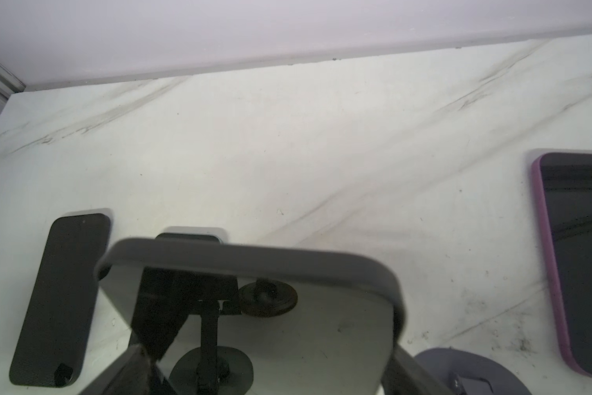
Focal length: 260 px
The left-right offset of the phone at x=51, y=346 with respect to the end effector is 18.8 centimeters to the left.
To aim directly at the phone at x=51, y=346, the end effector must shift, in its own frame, down.
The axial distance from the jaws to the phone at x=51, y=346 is 10.2 centimeters.
